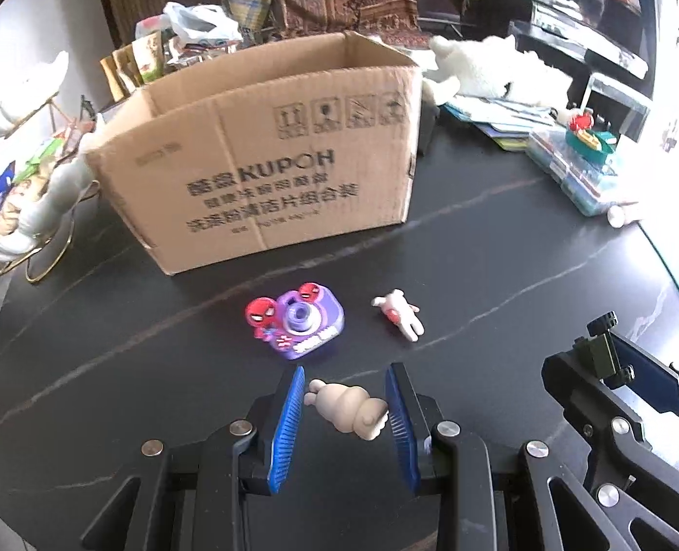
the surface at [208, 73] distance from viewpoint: 228 millimeters
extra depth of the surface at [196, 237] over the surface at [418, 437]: 161 millimeters
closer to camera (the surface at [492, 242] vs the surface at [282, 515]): The surface at [282, 515]
